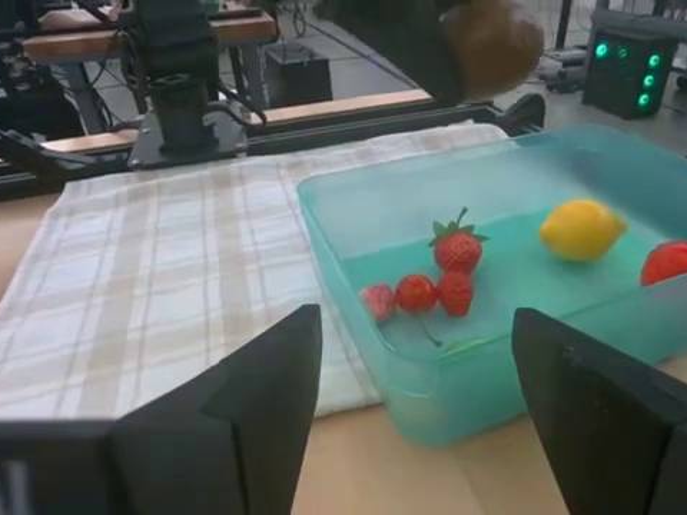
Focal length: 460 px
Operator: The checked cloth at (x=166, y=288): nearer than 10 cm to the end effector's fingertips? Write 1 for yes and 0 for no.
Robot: 0
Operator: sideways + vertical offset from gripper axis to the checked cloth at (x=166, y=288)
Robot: 16.4 cm left / 8.5 cm down
